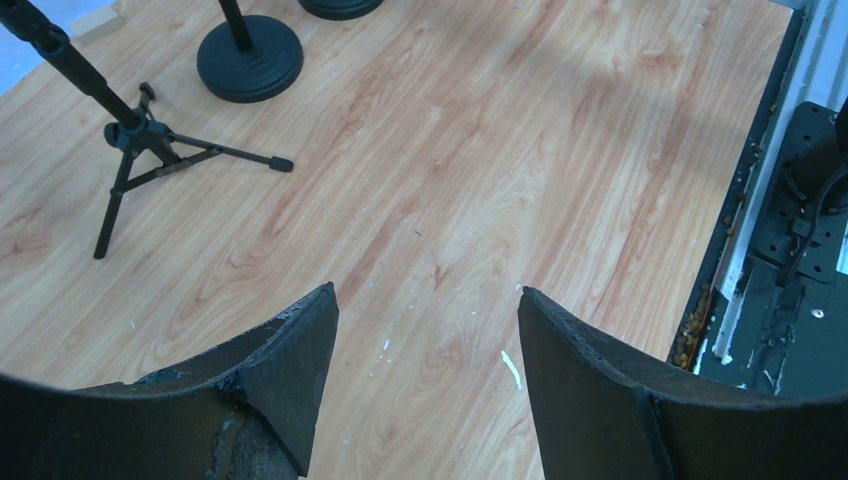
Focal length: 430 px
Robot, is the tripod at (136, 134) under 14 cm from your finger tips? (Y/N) N
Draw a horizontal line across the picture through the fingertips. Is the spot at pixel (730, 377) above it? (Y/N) N
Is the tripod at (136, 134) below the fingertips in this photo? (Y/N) N
